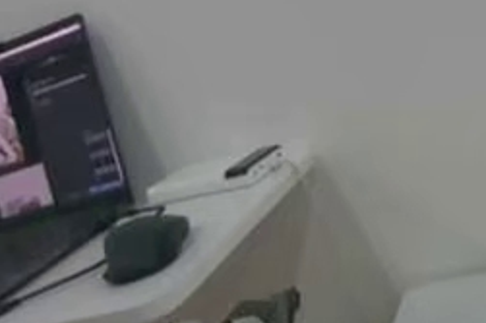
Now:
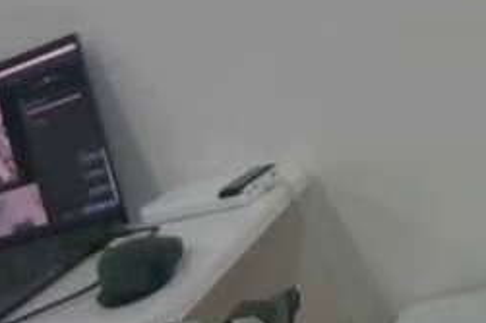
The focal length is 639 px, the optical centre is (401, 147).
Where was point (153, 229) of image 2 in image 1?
[159, 209]
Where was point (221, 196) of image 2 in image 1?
[227, 176]
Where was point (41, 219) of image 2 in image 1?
[47, 199]
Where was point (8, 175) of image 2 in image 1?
[14, 155]
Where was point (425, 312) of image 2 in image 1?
[429, 293]
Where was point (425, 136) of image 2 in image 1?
[430, 117]
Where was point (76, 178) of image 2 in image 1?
[82, 159]
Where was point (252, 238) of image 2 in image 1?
[257, 218]
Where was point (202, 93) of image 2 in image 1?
[207, 74]
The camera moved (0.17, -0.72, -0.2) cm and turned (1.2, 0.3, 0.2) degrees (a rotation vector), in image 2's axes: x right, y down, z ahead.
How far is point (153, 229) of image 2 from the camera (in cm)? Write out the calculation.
Match in image 1: (159, 209)
Lens distortion: small
With the camera's turn undone = (159, 209) rotated by (-1.2, -0.3, -0.2) degrees = (155, 224)
Parallax in y = 224 - 229 = -5 px, too small to triangulate
Estimated depth ~ 73.7 cm
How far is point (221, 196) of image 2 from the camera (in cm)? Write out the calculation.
Match in image 1: (227, 176)
Lens distortion: small
With the camera's turn undone = (227, 176) rotated by (-1.2, -0.3, -0.2) degrees = (223, 190)
Parallax in y = 190 - 196 = -6 px, too small to triangulate
Estimated depth ~ 72.7 cm
